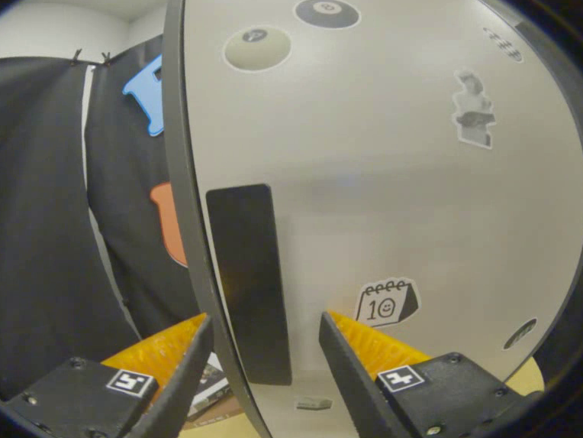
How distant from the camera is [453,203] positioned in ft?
0.43

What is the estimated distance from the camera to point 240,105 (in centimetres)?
13.8

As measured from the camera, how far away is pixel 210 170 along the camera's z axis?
0.488ft

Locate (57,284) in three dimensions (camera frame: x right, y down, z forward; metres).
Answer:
(-0.885, 0.287, 0.609)

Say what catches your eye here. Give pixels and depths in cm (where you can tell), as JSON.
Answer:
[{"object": "dark billiard-ball sticker", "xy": [327, 13]}, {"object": "small figure sticker", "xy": [475, 111]}, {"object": "calendar sticker", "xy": [388, 302], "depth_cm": 15.1}, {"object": "pale ball sticker", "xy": [257, 48]}, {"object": "shoe cabinet door", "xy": [388, 194], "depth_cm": 13.8}]

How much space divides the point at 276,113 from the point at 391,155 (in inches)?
2.86

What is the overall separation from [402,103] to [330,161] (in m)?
0.06

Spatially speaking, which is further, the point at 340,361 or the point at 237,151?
the point at 237,151

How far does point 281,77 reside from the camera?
0.432 ft

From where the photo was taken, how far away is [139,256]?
92.9cm

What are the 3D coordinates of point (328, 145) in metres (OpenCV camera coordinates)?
(0.022, -0.048, 0.137)

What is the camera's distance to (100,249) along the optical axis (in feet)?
2.86

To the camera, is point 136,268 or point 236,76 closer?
point 236,76

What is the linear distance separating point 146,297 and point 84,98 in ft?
3.85

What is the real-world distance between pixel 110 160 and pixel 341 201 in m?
1.15

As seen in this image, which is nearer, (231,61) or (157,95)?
(231,61)

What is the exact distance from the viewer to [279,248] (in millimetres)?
153

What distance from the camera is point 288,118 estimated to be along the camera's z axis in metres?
0.14
